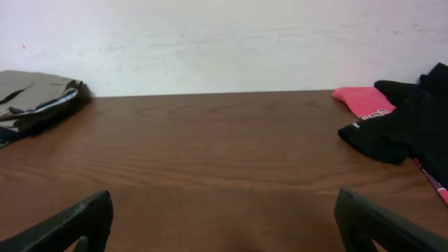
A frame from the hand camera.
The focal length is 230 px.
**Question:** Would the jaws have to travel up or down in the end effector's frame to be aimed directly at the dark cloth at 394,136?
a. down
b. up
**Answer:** a

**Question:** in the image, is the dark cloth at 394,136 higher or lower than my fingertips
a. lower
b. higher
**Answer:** b

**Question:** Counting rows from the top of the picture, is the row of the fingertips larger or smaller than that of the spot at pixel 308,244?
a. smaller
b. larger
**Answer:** a

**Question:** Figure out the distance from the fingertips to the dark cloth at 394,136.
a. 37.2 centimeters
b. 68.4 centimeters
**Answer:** a

